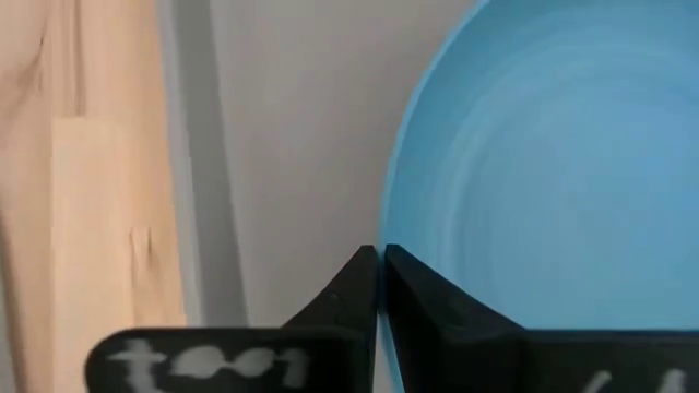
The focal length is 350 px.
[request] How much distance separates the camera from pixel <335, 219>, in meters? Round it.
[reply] ~0.18 meters.
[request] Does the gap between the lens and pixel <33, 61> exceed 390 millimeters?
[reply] No.
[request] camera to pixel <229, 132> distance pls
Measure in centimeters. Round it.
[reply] ~19 centimeters.
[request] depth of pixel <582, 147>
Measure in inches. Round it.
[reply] ~5 inches.
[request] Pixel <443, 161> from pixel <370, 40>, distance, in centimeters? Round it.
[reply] ~10 centimeters.
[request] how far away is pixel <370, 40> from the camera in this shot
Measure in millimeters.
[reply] ~199 millimeters.
